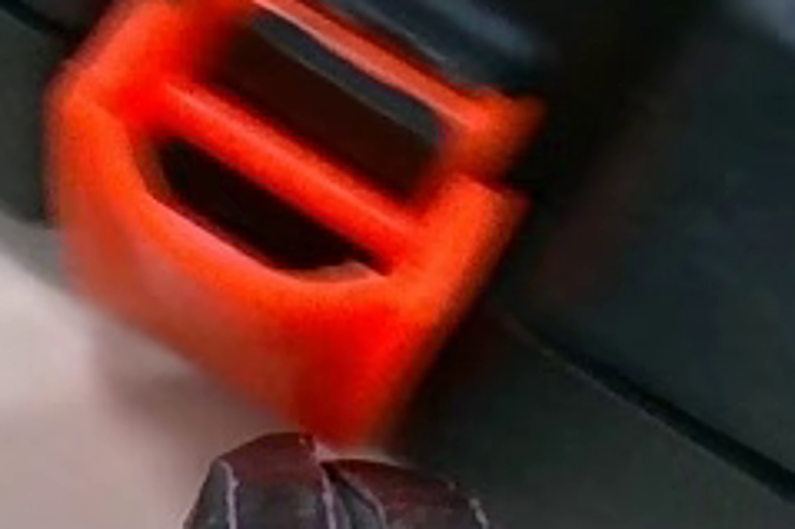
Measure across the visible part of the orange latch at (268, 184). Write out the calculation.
Actual size ≈ 2.5 cm
Endpoints: (173, 344), (361, 31)
Apparent size = sqrt((361 - 173)^2 + (344 - 31)^2) = 365 px
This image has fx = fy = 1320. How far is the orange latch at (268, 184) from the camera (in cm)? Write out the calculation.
Distance from the camera = focal length * actual size / apparent size = 1320 * 2.5 / 365 = 9.0 cm
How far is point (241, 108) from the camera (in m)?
0.085
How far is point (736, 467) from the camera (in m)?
0.088
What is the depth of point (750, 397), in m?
0.082
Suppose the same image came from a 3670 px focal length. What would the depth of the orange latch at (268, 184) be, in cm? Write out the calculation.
Distance from the camera = focal length * actual size / apparent size = 3670 * 2.5 / 365 = 25.1 cm
